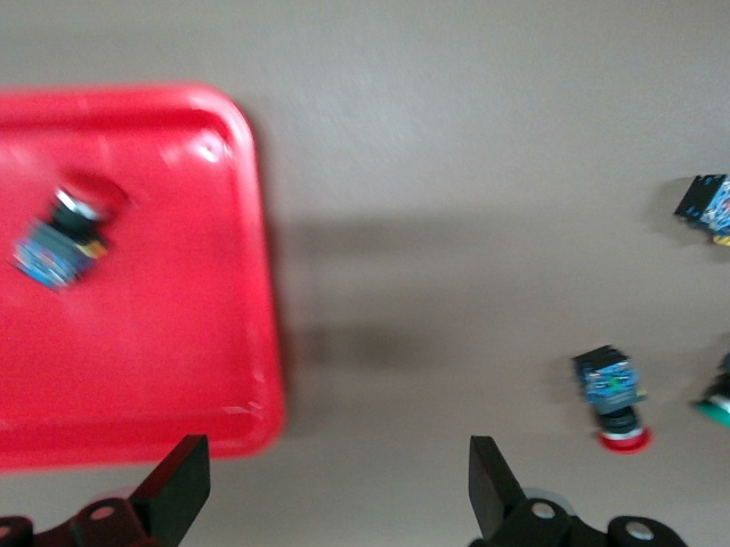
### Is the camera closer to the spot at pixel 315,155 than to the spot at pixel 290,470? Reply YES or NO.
YES

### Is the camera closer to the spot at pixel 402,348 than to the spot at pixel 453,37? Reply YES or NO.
NO

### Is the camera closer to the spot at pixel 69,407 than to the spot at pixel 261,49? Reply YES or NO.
NO

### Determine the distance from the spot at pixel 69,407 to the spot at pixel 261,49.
31.1 centimetres

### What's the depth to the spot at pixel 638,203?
32.7 centimetres

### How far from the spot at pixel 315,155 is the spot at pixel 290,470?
25.7 centimetres

